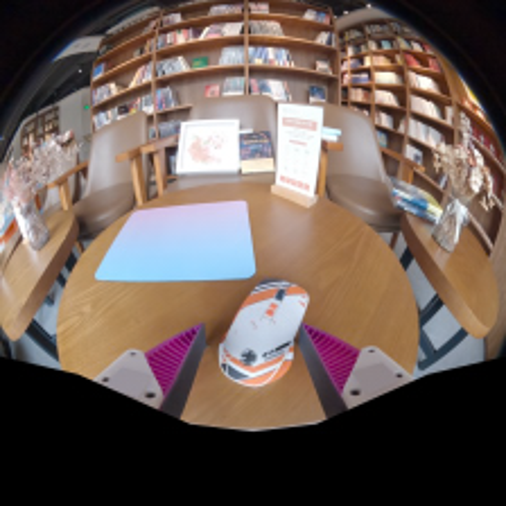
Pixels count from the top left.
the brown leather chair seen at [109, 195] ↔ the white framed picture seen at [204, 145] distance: 52.2cm
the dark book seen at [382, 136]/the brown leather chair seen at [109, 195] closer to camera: the brown leather chair
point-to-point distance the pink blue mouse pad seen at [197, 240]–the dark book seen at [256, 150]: 67.7cm
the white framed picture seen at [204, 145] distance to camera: 80.7cm
